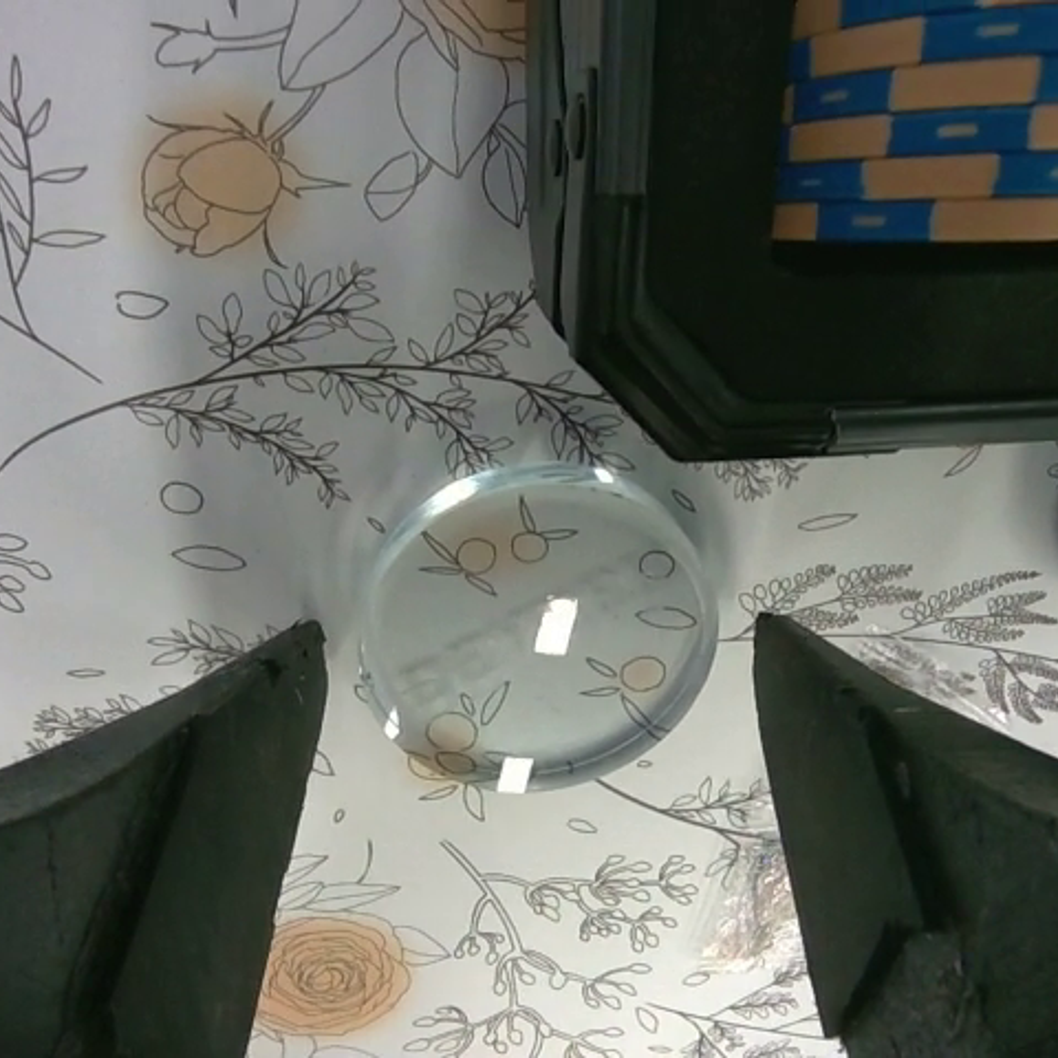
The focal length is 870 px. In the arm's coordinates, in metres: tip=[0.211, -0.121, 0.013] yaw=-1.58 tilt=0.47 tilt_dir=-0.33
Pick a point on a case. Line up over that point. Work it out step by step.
Case: pixel (746, 347)
Where the gripper would land: (528, 623)
Error right in the image ~ 0.014 m
Error up in the image ~ 0.061 m
Image right, in the arm's axes = (cos(yaw), sin(yaw)) = (cos(-1.58), sin(-1.58)) = (-0.009, -1.000)
Image up, in the arm's axes = (-sin(yaw), cos(yaw)) = (1.000, -0.009)
Move = error right * image right + error up * image up = 0.014 * (-0.009, -1.000) + 0.061 * (1.000, -0.009) = (0.061, -0.015) m
Goal = tip + move = (0.211, -0.121) + (0.061, -0.015) = (0.272, -0.136) m
Length of the move = sqrt(0.061**2 + (-0.015)**2) = 0.063 m
Already lined up (within 0.02 m)? 0.063 >= 0.02, so no
